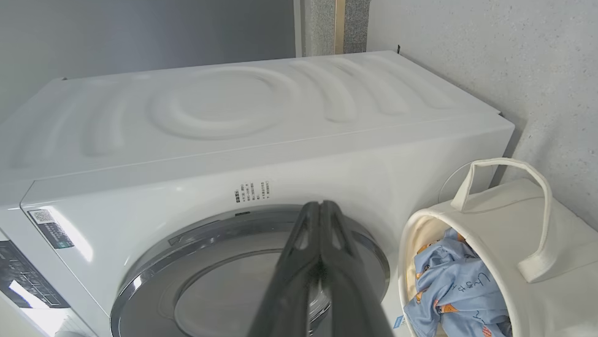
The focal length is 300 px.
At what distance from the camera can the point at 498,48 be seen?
0.563m

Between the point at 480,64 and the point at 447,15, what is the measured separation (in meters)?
0.169

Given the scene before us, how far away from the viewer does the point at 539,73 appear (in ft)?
1.588

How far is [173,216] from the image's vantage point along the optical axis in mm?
447

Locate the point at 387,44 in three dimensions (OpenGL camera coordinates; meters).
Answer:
(0.284, 0.396, -0.969)

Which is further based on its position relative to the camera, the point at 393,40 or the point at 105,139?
the point at 393,40

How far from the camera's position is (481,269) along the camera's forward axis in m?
0.411

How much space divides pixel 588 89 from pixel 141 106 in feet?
2.307

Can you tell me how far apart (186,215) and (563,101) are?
611 mm

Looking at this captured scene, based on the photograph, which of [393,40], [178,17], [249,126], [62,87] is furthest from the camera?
[178,17]

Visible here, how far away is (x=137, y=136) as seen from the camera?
0.471 metres

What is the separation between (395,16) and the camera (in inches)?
36.07

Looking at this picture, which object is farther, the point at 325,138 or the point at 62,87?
the point at 62,87

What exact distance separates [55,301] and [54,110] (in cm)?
32.0

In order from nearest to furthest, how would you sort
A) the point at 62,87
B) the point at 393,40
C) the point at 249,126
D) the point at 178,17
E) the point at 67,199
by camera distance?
the point at 67,199 < the point at 249,126 < the point at 62,87 < the point at 393,40 < the point at 178,17

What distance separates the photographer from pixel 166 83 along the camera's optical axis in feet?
2.076

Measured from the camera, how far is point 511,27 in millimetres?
532

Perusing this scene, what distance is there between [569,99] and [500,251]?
0.934ft

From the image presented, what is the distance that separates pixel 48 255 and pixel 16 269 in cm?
5.3

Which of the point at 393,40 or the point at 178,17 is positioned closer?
the point at 393,40

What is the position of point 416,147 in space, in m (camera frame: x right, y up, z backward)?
(0.189, 0.034, -0.474)

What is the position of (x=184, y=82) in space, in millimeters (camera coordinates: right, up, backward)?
(-232, 174, -646)

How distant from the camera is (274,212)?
439 mm
